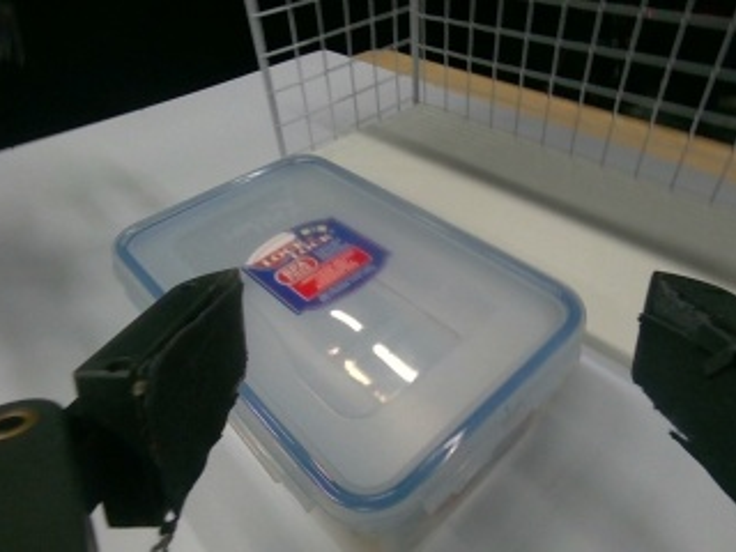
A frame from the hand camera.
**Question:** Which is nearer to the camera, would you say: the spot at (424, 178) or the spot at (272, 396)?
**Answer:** The spot at (272, 396)

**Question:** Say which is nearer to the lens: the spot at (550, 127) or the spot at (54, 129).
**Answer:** The spot at (550, 127)

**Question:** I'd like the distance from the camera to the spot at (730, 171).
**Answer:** 346 millimeters

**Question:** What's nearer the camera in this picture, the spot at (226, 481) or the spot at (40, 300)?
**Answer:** The spot at (226, 481)

